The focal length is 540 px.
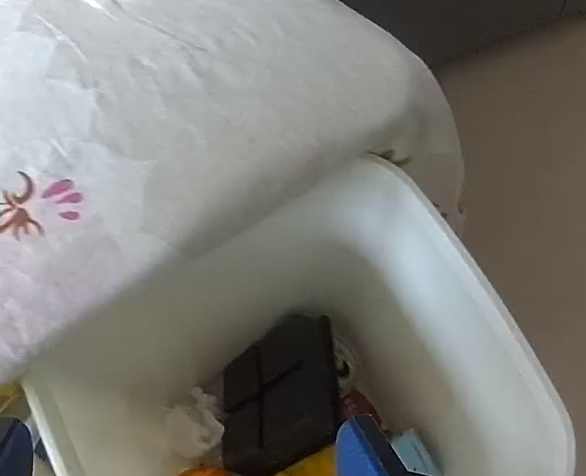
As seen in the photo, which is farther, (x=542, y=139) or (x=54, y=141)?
(x=542, y=139)

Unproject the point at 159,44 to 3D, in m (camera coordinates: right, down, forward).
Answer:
(-0.067, -0.104, 0.267)

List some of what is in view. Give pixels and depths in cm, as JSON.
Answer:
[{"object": "white trash bin", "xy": [514, 371], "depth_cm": 24.1}, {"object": "black tray", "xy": [281, 393], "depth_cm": 39.3}]

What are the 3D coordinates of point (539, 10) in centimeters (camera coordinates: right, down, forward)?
(34.7, -31.0, 63.3)

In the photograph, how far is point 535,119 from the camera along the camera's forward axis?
0.639 metres

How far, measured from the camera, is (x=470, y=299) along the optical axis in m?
0.259

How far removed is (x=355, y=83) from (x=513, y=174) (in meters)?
0.418

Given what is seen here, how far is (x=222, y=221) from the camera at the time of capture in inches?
8.57

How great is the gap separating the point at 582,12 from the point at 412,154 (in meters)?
0.721

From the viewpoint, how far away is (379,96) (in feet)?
0.809

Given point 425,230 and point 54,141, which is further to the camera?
point 425,230

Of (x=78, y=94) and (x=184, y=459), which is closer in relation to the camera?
(x=78, y=94)

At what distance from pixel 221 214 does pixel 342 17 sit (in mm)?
138

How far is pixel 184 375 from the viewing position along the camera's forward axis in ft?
1.318

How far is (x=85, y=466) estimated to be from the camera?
0.220 meters

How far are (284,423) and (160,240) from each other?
0.221 metres

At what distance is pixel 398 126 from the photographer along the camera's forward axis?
251 millimetres

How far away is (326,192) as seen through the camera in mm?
297
